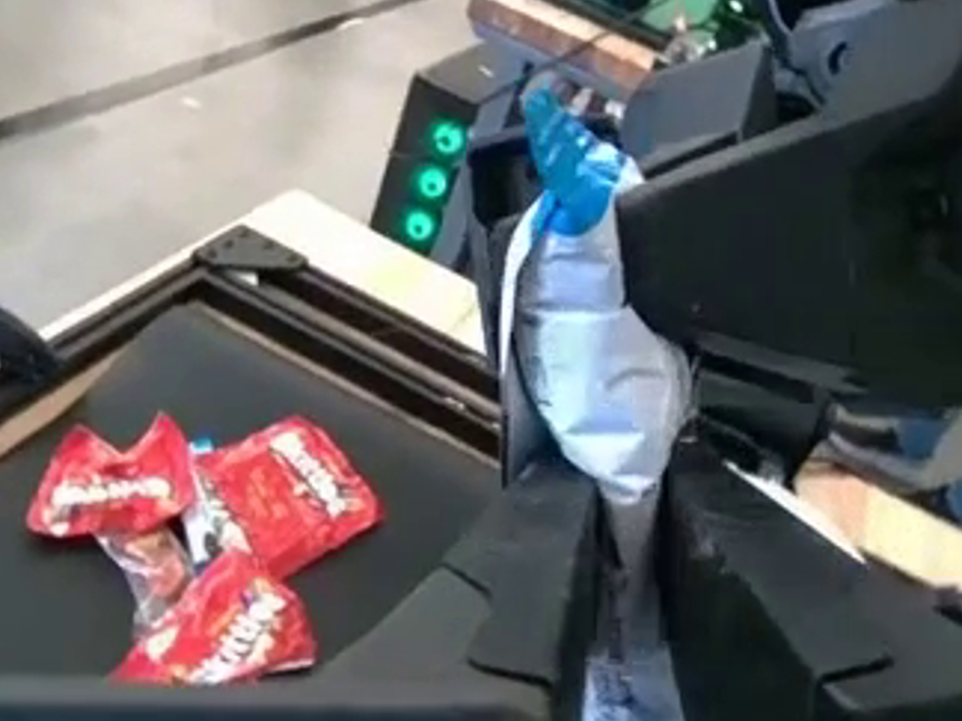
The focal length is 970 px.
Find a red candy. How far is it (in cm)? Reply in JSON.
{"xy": [111, 494], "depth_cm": 48.3}
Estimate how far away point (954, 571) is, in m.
0.668
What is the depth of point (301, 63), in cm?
327.9
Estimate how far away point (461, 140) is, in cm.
214.8
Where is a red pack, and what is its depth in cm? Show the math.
Pixel: (289, 488)
Endpoints: (229, 524), (344, 456)
Size in pixels = sqrt((344 - 229)^2 + (524 - 456)^2) = 134 px
Physical size ≈ 7.1 cm
Distance from the camera = focal length * physical size / size in pixels = 970 * 7.1 / 134 = 51.4 cm
